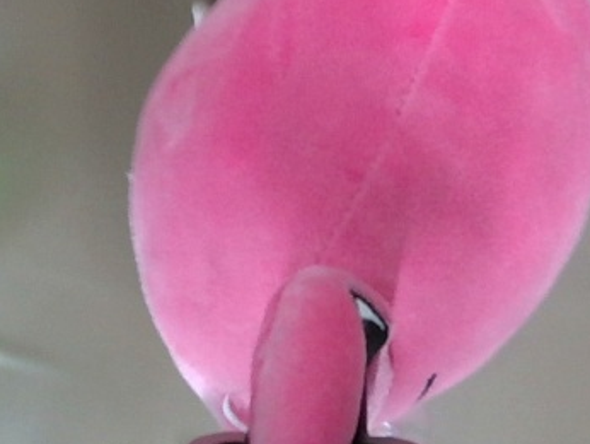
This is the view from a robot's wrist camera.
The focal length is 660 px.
### Between the spot at pixel x=430, y=161 and the spot at pixel x=222, y=275, what's the distance? Use cm. Roughly is fine. Don't use digits.
seven centimetres

### Work out how far the pink toy at x=381, y=154 is from the camera's viewpoint. Use cm. Roughly is fine. Don't use digits.
eighteen centimetres

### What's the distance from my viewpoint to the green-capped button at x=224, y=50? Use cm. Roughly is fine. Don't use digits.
not in the image

### I'd like the distance from the camera to the spot at pixel x=282, y=53. Use cm. Roughly is fine. Don't use digits.
nineteen centimetres

